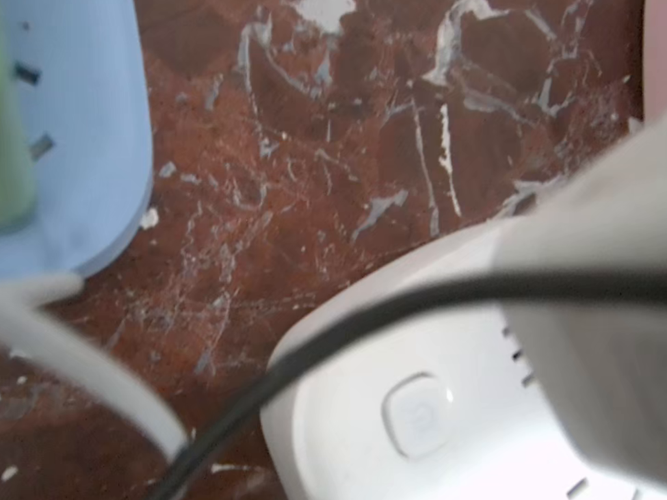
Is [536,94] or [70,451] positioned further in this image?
[536,94]

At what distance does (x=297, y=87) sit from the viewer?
0.437 ft

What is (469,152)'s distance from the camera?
0.155 meters

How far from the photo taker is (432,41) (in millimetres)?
154

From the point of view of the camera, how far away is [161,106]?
11.6cm

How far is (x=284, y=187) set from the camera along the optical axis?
0.128m

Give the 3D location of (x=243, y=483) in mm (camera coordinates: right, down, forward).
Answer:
(-24, 57, 113)

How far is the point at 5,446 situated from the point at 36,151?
2.54 inches

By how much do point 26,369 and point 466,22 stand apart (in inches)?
6.18

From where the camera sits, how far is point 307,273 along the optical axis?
128mm

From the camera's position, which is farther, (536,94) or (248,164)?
(536,94)

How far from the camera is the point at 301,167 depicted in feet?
0.429

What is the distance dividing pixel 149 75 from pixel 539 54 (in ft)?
0.415

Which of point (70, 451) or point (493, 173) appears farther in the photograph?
point (493, 173)

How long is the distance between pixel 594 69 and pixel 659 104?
23mm

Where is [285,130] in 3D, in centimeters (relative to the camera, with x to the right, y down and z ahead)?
(-1.4, -3.0, 13.0)

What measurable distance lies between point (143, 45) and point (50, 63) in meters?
0.041

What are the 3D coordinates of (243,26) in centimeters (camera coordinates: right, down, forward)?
(-2.5, -5.6, 12.8)

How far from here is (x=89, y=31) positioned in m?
0.082

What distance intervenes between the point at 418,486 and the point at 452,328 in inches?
1.30

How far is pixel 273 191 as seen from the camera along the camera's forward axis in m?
0.127

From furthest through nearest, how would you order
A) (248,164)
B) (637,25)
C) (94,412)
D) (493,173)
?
(637,25)
(493,173)
(248,164)
(94,412)

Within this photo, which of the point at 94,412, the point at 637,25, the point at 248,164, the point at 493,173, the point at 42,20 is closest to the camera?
the point at 42,20
